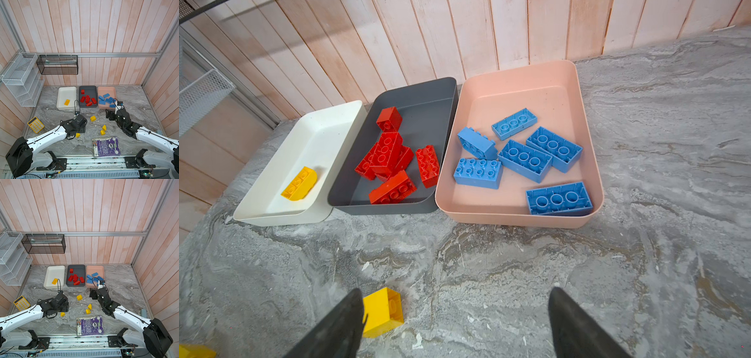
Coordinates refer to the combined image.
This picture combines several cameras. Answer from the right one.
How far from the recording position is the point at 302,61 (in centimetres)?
51.9

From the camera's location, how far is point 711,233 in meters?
0.222

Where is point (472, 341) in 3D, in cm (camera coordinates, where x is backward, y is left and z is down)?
(-22.0, -0.8, 15.1)

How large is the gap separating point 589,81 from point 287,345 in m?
0.568

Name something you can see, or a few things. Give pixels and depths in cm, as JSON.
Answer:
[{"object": "white tray", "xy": [326, 126], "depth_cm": 52.9}]

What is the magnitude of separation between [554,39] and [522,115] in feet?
0.661

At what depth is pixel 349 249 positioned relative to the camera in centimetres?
31.6

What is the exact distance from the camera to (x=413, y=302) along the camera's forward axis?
0.831 feet

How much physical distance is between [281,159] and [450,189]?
16.14 inches

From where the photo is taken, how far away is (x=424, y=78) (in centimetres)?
52.2

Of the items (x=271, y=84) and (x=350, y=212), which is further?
(x=271, y=84)

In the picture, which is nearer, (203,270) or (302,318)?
(302,318)

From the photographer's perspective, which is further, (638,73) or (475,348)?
(638,73)

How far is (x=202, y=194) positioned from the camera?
1.709ft

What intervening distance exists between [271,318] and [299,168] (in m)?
0.289

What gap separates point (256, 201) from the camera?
1.321ft

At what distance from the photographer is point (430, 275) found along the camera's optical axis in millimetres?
266

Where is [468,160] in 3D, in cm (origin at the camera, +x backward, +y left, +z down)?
(-32.2, -0.4, -2.5)
